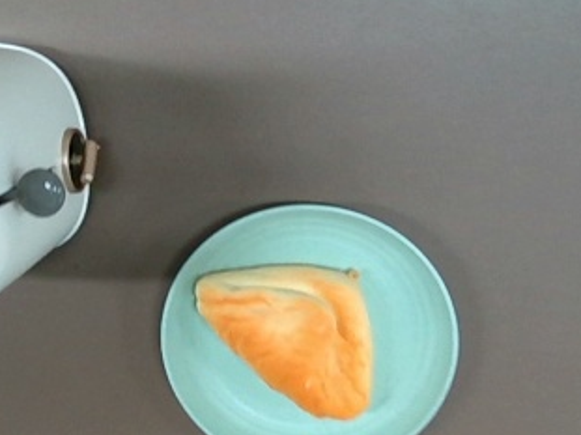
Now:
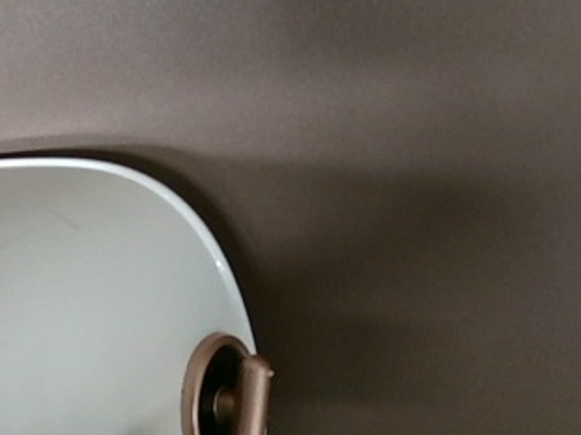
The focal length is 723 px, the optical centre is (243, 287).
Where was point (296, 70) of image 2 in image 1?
[116, 16]
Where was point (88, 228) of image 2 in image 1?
[22, 67]
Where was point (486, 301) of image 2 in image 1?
[194, 130]
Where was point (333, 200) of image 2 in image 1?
[128, 79]
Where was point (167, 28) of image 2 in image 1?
out of view
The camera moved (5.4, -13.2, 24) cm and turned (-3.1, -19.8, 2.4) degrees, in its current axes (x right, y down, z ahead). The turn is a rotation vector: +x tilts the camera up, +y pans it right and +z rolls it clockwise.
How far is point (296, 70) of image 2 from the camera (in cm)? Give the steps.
Same point in image 1: (116, 16)
Lens distortion: small
Without the rotation = (116, 16) rotated by (3.1, 19.8, -2.4) degrees = (356, -29)
Parallax in y = -29 - 70 = -99 px
Pixels from centre = -29 - 287 = -316 px
Depth = (focal length × move down - pixels from centre × move ahead) / parallax = (723 × (-13.2) - (-316) × 24) / (-99) = (-9543.6 - (-7584)) / (-99) = -1959.6 / (-99) = 19.8 cm
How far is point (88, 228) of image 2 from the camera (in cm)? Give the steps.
Same point in image 1: (22, 67)
Lens distortion: small
Without the rotation = (22, 67) rotated by (3.1, 19.8, -2.4) degrees = (267, 38)
Parallax in y = 38 - 228 = -190 px
Pixels from centre = 38 - 287 = -249 px
Depth = (focal length × move down - pixels from centre × move ahead) / parallax = (723 × (-13.2) - (-249) × 24) / (-190) = (-9543.6 - (-5976)) / (-190) = -3567.6 / (-190) = 18.8 cm
